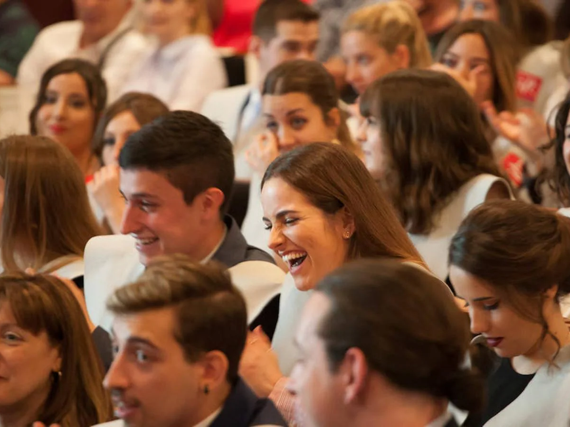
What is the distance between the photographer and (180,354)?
3.94 m

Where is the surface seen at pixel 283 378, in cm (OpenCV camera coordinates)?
(0, 38, 510)

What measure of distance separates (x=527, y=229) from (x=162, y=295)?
105cm

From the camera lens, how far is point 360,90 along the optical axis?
31.0ft

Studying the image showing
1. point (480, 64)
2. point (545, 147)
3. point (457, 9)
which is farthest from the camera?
point (457, 9)

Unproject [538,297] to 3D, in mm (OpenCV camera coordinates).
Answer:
(548, 182, 4721)

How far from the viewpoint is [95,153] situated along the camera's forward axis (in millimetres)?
9042

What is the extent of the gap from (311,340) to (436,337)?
0.21 meters

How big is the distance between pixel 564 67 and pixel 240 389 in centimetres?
482

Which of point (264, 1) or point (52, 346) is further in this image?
point (264, 1)

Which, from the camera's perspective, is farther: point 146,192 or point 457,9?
point 457,9

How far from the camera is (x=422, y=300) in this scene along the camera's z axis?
335 cm

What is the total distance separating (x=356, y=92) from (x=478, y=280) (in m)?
5.54

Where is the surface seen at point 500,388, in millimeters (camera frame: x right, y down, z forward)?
(489, 396, 4951)

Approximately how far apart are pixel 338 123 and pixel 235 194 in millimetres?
564

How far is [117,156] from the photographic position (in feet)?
28.1

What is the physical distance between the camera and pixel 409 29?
369 inches

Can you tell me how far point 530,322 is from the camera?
4701 mm

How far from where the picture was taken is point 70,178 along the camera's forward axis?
22.0 feet

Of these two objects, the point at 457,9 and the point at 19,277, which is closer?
the point at 19,277

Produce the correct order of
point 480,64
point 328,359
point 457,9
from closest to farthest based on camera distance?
point 328,359, point 480,64, point 457,9

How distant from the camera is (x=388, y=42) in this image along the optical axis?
929 centimetres

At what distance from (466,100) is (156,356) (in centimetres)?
305
